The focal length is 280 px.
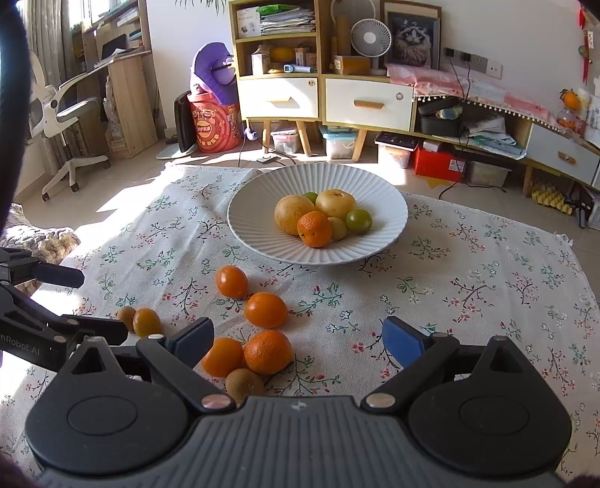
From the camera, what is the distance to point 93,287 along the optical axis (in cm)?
27.7

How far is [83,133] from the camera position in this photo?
5.028ft

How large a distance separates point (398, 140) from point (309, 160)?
417mm

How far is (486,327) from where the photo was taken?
223 mm

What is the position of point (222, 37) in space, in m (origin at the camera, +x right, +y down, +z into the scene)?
(-0.403, -1.176, 1.134)

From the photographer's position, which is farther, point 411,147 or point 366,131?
point 366,131

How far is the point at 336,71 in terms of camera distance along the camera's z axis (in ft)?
3.138

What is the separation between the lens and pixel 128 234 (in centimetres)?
35.5

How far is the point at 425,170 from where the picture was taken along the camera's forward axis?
1.092 meters

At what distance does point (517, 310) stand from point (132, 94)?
2079 mm

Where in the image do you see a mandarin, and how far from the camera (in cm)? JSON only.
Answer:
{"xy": [314, 229], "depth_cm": 27.8}

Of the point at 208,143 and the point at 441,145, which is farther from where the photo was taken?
the point at 208,143

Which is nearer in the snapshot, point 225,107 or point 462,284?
point 462,284

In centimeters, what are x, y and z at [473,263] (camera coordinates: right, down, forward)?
(21.0, 1.0, 28.7)

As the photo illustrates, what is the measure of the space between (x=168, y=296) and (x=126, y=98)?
1.790 meters

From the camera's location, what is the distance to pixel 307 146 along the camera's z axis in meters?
1.241

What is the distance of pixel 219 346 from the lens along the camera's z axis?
20.3cm

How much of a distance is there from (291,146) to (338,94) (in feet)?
1.227
